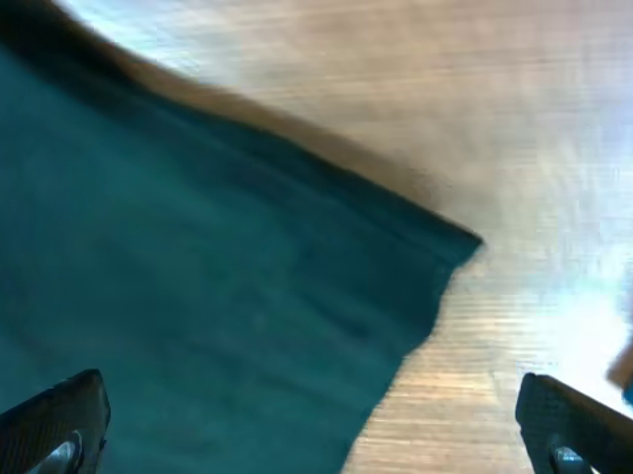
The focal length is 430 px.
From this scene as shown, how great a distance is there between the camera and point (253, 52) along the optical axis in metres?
0.133

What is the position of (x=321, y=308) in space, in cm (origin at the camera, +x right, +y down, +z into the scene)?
(0.2, 2.7, 16.1)

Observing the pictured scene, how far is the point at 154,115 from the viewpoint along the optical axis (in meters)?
0.144

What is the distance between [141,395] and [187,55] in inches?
5.62

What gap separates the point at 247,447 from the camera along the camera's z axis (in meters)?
0.191

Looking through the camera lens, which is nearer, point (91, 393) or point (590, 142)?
point (91, 393)

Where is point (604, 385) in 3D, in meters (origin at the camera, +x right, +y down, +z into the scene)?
(0.108, 0.055, 0.157)

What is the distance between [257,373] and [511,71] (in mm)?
142

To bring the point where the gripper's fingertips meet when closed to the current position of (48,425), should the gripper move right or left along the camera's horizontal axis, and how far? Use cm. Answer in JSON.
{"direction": "left", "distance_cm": 4.7}

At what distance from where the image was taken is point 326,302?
160mm

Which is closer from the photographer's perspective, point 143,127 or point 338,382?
point 143,127

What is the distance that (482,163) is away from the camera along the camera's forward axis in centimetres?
13.6

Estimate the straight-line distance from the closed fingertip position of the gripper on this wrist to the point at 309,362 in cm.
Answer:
7.7

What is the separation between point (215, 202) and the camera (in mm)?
152

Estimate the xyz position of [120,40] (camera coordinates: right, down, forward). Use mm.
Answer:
(-63, -63, 137)

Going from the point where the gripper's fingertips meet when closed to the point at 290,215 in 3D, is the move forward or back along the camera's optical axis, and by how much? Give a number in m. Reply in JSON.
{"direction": "forward", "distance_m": 0.055}

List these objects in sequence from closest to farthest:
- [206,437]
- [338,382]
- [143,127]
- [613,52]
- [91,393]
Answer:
[91,393] < [613,52] < [143,127] < [338,382] < [206,437]

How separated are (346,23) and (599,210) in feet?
0.326

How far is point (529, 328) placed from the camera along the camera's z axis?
15.3cm

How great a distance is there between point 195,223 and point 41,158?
61 mm

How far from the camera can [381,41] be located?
0.417 ft

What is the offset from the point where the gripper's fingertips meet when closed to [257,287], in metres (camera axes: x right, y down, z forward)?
(-0.023, -0.015, 0.067)

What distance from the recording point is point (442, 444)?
0.579ft

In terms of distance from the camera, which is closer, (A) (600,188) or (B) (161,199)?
(A) (600,188)

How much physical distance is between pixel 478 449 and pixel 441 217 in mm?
103

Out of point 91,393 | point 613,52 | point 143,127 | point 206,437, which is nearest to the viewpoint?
point 91,393
